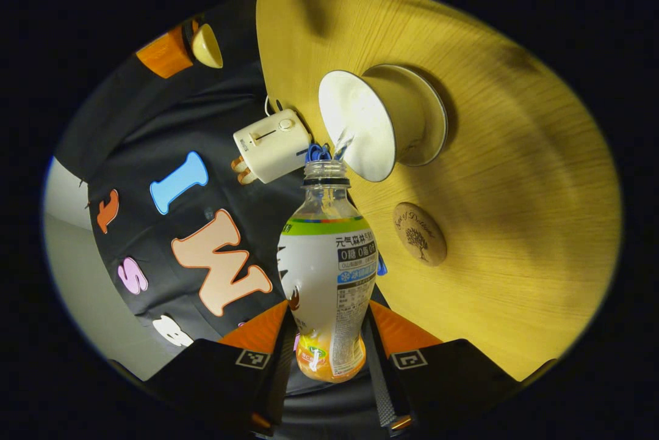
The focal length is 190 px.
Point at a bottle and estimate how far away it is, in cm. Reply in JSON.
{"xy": [327, 248], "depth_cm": 9.1}
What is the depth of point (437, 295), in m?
0.257
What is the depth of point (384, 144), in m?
0.090
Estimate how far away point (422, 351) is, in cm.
6.2
